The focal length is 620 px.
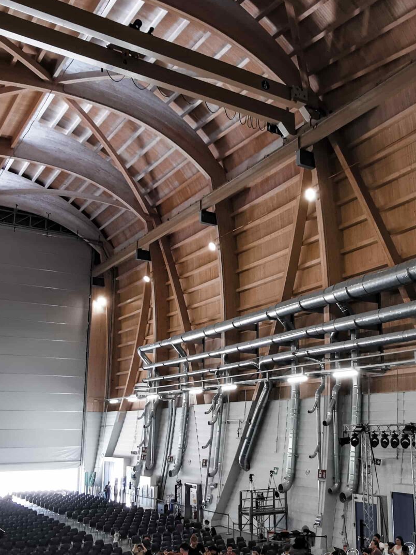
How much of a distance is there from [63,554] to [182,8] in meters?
15.4

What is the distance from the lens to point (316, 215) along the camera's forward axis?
21613 millimetres

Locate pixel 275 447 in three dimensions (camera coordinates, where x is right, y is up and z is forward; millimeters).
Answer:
(2586, -6434, 22979)

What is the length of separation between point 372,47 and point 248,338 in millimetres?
12984

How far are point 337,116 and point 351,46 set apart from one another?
83.0 inches

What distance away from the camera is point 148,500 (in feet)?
103

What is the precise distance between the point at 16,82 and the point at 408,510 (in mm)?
18920

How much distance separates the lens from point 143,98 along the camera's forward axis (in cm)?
2452

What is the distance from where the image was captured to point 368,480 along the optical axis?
18.7m

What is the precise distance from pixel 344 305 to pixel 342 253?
2348 millimetres

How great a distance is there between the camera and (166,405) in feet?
107

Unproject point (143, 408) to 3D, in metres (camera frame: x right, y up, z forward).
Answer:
(-3.38, -7.18, 33.74)

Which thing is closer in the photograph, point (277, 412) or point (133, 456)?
point (277, 412)

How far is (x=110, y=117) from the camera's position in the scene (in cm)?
2810

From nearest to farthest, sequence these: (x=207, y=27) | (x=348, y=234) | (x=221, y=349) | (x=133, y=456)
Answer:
(x=207, y=27)
(x=348, y=234)
(x=221, y=349)
(x=133, y=456)

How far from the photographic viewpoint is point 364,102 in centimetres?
1803

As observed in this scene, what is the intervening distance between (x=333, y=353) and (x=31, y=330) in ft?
76.8

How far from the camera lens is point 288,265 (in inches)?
885

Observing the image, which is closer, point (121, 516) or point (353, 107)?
point (353, 107)

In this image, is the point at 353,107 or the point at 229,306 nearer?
the point at 353,107

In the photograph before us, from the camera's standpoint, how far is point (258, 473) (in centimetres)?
2352

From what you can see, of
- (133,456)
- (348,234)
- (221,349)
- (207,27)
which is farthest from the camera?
(133,456)

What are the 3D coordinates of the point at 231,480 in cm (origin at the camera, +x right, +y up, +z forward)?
(100, -824, 2475)
